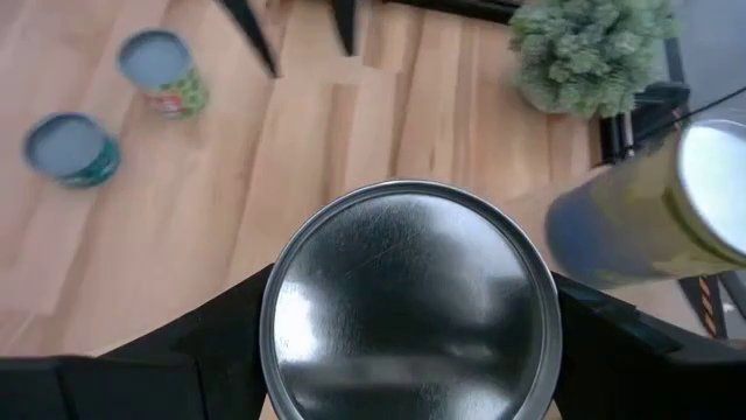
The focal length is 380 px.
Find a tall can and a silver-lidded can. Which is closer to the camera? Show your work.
Tall can: pixel (646, 225), depth ≈ 16.8 cm
Silver-lidded can: pixel (410, 327), depth ≈ 8.9 cm
Depths: 8.9 < 16.8
Answer: silver-lidded can
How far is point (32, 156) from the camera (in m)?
0.33
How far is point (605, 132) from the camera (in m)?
0.45
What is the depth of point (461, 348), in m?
0.09
